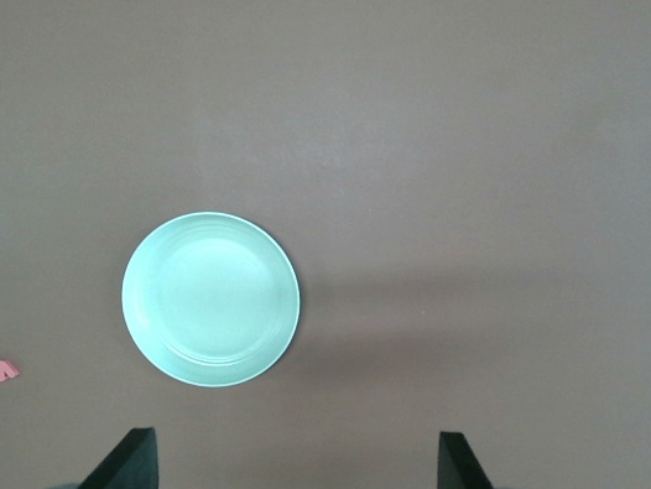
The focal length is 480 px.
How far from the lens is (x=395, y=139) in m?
0.54

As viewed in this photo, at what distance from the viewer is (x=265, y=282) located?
549 millimetres

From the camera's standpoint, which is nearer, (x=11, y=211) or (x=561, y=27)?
(x=561, y=27)

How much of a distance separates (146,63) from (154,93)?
33 mm

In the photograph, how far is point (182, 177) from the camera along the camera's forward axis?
0.55 metres

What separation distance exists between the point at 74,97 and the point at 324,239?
1.059 ft

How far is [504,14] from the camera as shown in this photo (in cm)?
52.3

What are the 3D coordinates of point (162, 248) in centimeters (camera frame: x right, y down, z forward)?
(-18.5, 0.5, 54.7)

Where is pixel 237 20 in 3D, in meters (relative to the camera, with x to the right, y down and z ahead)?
(-0.096, -0.244, 0.534)

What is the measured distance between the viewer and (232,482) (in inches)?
22.56

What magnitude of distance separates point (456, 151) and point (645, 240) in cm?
24.0

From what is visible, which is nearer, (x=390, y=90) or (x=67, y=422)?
(x=390, y=90)

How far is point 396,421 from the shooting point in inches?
22.05

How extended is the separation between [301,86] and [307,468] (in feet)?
1.47

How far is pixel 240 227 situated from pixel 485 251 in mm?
278

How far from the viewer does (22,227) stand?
56.0 cm

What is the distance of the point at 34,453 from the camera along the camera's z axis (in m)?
0.58

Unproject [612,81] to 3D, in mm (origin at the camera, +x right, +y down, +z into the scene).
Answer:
(314, -179, 524)

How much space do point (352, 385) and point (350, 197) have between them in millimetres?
220

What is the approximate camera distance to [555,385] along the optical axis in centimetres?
55.0
